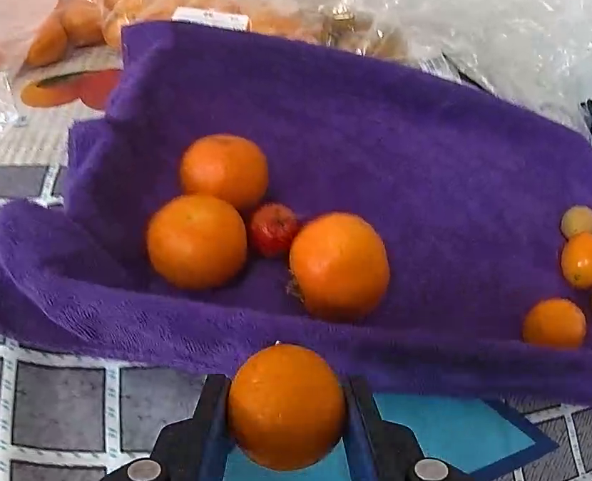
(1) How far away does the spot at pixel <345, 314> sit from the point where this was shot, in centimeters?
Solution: 16.4
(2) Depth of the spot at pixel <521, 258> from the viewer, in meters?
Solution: 0.235
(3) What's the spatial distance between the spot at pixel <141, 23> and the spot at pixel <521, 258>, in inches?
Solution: 10.9
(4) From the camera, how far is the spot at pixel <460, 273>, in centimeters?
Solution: 21.6
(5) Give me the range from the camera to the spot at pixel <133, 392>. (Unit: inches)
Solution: 5.8
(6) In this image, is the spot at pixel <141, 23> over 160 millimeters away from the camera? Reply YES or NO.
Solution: YES
